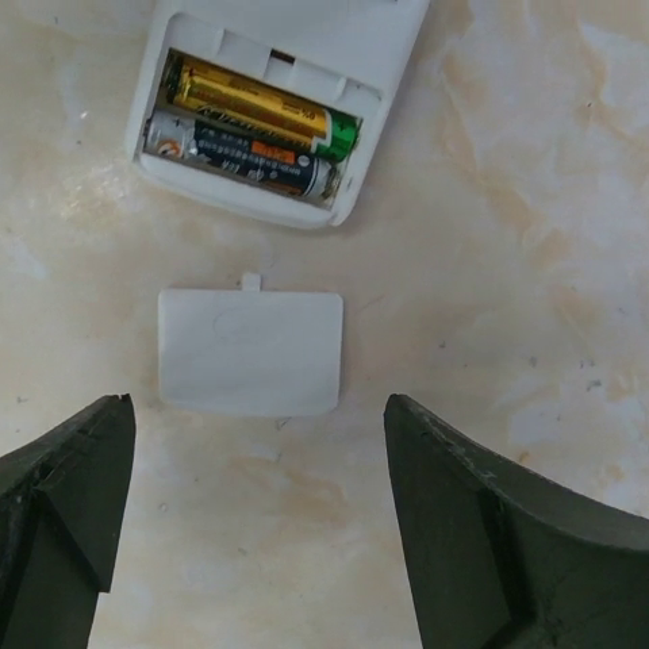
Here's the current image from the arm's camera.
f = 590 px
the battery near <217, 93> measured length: 0.045 metres.
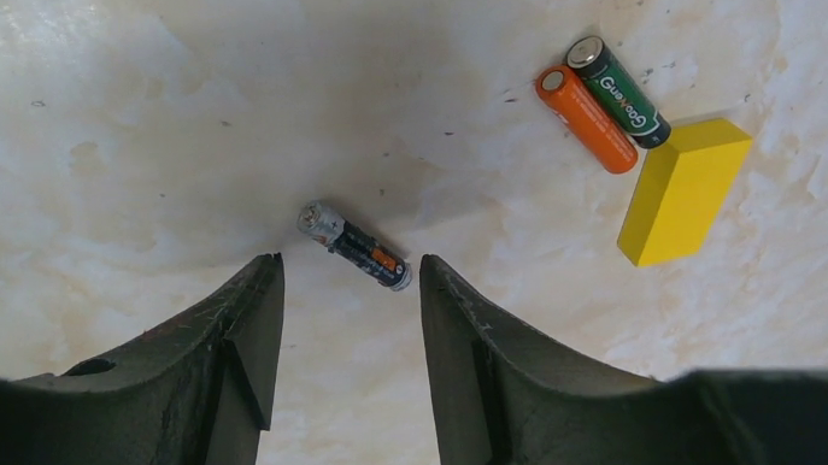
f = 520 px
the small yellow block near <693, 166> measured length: 0.054 metres.
